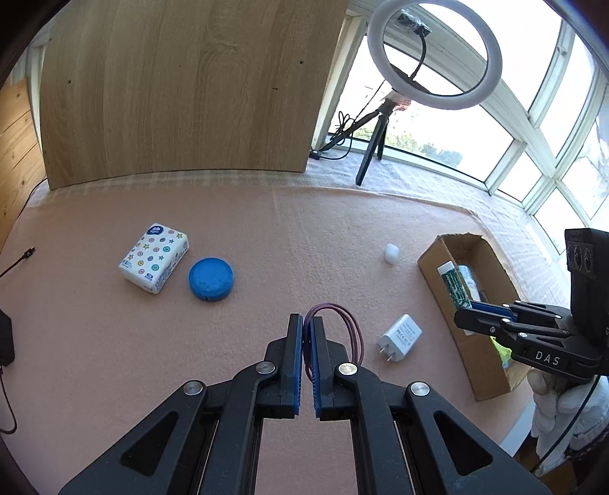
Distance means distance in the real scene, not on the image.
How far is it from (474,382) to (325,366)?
307 mm

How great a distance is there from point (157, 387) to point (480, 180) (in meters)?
1.253

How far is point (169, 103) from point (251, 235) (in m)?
0.260

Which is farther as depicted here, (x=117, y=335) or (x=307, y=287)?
(x=307, y=287)

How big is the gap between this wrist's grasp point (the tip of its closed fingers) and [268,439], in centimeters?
13.5

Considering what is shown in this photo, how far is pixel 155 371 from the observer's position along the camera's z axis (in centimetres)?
17.1

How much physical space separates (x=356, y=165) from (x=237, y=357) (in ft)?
1.583

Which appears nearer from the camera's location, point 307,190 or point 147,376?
point 147,376

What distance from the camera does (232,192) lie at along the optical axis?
34.3 centimetres

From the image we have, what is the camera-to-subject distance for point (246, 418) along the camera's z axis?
54mm

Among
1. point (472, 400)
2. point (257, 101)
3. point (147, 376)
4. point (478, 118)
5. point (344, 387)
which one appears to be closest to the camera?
point (344, 387)

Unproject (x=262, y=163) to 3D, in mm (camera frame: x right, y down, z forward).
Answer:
(-79, -173, 392)

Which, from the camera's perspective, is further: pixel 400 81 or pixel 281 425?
pixel 400 81

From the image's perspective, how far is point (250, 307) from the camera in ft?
0.791

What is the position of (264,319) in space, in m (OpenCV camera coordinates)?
(-0.043, 0.062, 0.238)

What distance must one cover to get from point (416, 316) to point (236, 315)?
231 millimetres

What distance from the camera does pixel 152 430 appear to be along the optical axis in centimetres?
4.3

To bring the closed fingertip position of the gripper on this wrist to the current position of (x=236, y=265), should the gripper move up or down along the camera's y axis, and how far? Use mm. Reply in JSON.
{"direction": "up", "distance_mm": 29}

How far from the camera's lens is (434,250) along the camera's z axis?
1.034ft

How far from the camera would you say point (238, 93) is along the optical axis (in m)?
0.291

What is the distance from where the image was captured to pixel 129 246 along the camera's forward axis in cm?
23.8

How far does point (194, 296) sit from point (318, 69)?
1.263 ft

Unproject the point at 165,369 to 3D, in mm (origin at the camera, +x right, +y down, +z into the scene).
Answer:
(-133, 104, 176)

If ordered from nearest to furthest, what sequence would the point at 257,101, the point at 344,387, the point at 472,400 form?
the point at 344,387
the point at 472,400
the point at 257,101

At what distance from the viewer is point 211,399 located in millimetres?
66

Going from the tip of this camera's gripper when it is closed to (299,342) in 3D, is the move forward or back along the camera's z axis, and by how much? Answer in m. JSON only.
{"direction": "back", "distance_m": 0.034}

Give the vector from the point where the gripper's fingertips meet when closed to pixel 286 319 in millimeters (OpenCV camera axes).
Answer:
(-21, 28, 114)
